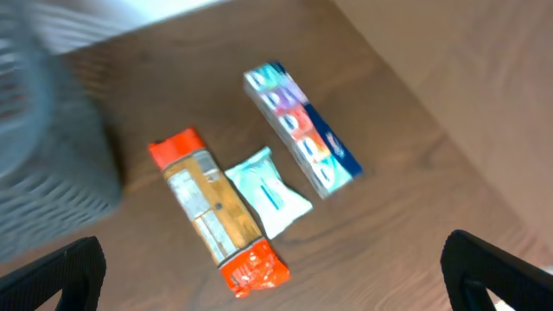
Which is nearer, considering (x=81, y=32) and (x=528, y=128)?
(x=528, y=128)

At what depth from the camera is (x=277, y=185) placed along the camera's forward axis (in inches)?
18.26

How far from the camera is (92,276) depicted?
0.090 meters

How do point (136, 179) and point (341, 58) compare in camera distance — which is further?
point (341, 58)

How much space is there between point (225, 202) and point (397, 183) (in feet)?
1.028

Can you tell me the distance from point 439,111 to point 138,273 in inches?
24.16

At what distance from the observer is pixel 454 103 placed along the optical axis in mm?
514

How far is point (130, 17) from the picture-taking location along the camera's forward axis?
1.940 feet

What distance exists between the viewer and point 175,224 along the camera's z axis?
46.3 cm

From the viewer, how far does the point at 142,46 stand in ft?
1.962

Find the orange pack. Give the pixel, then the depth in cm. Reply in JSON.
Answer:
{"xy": [212, 212], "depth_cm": 44.0}

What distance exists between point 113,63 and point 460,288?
669 mm

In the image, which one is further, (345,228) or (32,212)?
(345,228)

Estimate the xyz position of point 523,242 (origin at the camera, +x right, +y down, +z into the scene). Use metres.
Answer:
(0.437, 0.155, 0.487)

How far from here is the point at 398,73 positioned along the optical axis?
0.602 metres

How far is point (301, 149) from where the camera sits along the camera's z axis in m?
0.464

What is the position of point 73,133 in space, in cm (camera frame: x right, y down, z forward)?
(-21.9, -2.3, 30.3)

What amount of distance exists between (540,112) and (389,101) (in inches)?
9.32
